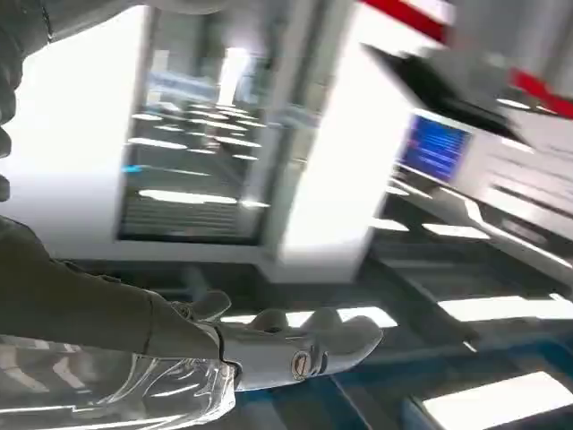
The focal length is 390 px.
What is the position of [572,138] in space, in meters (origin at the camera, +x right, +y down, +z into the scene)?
(4.588, -1.228, 6.355)

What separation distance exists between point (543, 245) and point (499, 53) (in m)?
6.793

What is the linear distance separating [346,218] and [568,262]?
4.806m

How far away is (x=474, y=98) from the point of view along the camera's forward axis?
0.994 m

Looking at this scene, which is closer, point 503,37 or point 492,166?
point 503,37

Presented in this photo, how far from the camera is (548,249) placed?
21.449ft

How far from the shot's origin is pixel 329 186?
3391 mm

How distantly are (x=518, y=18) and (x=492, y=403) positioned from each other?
7.917 ft

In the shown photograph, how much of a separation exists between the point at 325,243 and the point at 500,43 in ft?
8.959

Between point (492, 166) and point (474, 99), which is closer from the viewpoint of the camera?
point (474, 99)

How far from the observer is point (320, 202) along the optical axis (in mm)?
3414

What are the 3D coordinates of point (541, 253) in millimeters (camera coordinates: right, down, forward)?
(4257, 656, 6596)

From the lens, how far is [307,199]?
3336 mm

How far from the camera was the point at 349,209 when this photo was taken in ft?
11.801

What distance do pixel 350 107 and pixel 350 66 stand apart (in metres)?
0.310

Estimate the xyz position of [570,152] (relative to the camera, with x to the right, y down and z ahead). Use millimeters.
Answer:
(4573, -1001, 6372)

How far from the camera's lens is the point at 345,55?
300.1cm

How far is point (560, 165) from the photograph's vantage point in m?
6.487

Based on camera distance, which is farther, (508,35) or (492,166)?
(492,166)

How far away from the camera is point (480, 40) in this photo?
98.5 centimetres

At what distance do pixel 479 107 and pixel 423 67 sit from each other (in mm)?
181
